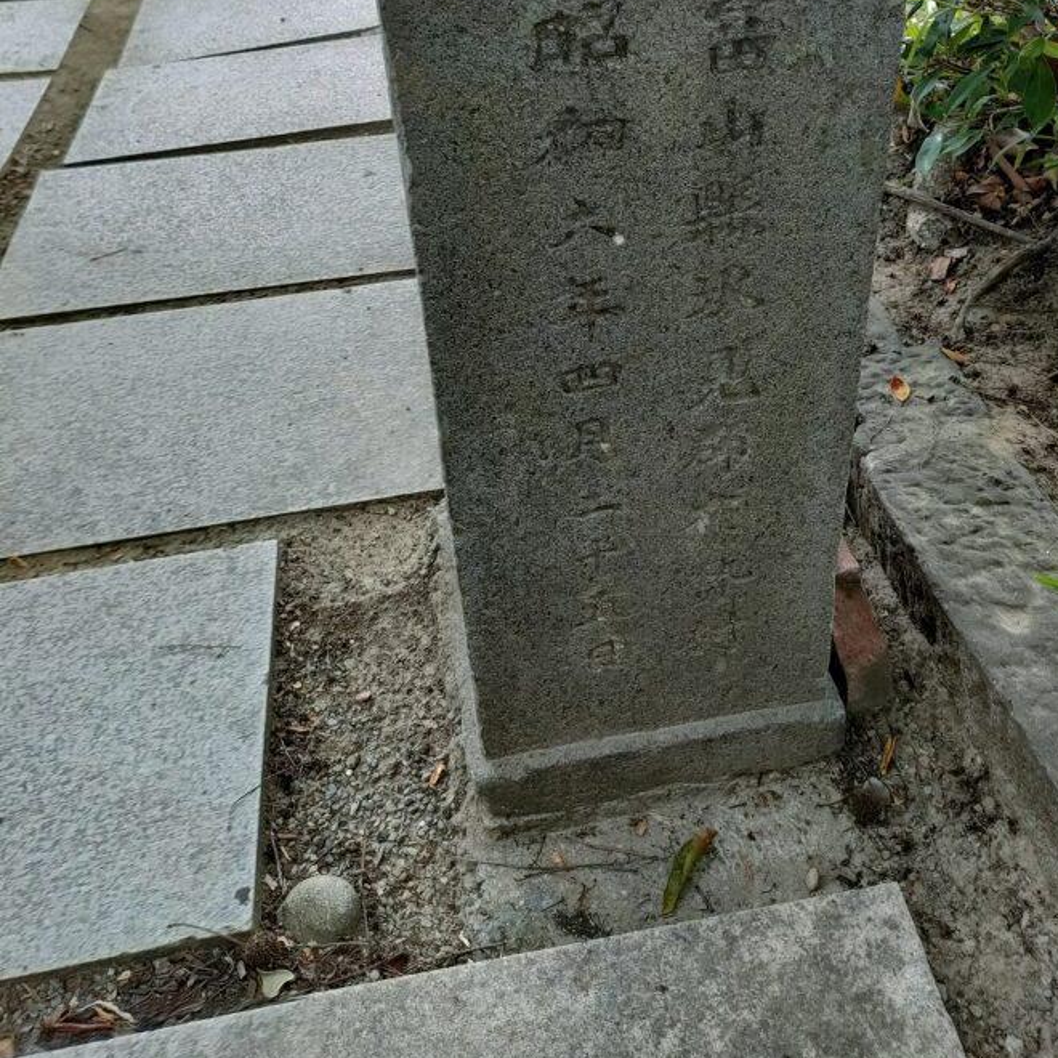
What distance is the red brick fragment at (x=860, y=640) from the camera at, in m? It's 1.23 meters away.
